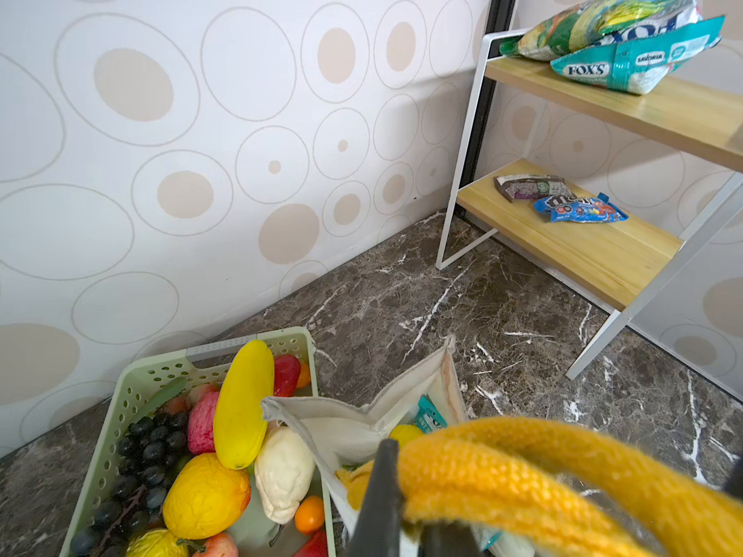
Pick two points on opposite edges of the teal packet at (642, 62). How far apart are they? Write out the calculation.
Physical size ≈ 4.9 cm
Opposite edges: (637, 38), (649, 91)
Size in the image = √((649 - 637)² + (91 - 38)²) = 54 px
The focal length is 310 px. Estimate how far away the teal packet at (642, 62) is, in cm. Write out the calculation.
Depth = focal length · physical size / size in the image = 310 · 4.9 / 54 = 28.1 cm
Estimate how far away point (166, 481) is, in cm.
31.3
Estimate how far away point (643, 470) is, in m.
0.06
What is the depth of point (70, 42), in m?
0.25
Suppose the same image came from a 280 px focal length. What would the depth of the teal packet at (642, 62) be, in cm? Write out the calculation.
Depth = focal length · physical size / size in the image = 280 · 4.9 / 54 = 25.4 cm
